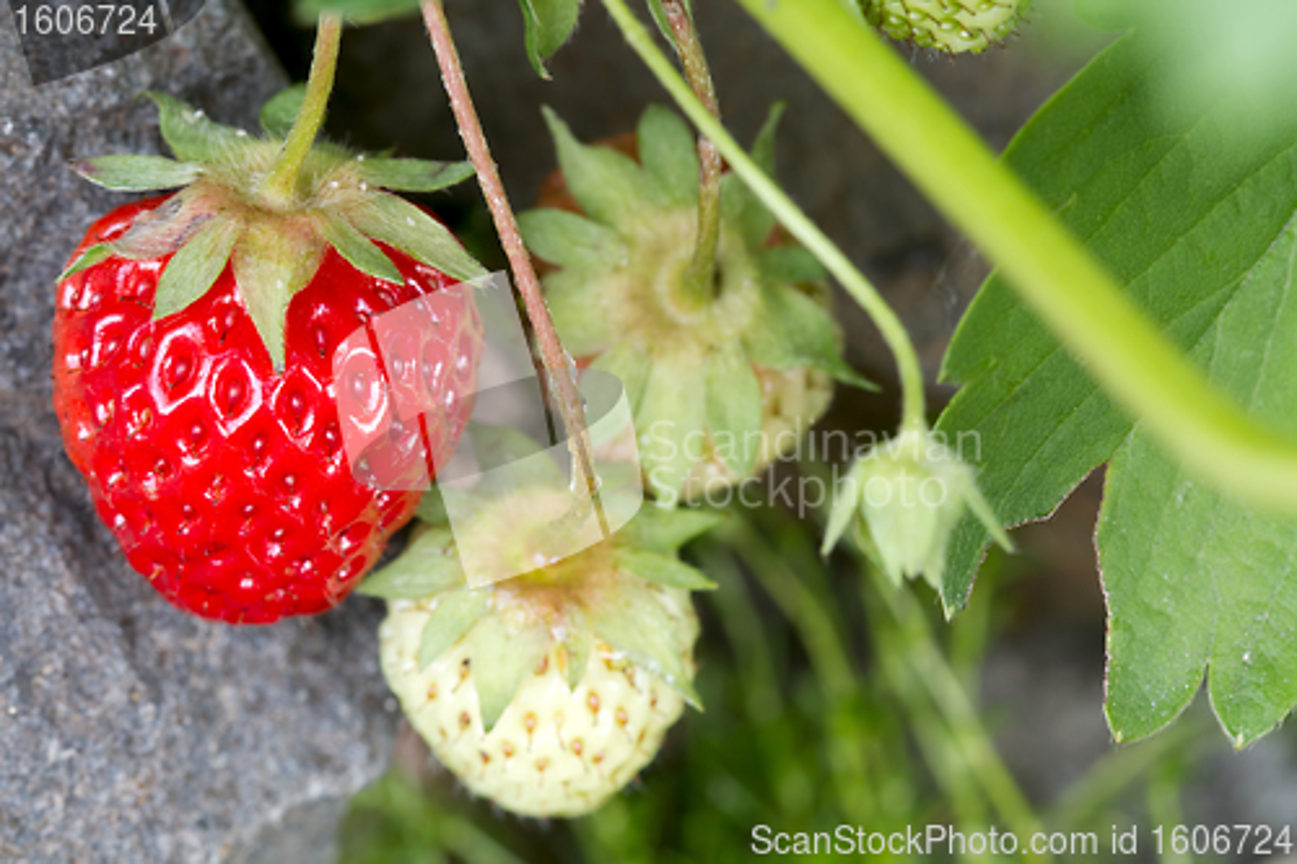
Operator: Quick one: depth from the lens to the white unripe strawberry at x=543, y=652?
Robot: about 5.3 inches
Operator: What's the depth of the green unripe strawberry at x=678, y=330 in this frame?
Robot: about 5.4 inches
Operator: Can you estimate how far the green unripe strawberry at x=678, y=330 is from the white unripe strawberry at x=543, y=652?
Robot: about 1.0 inches
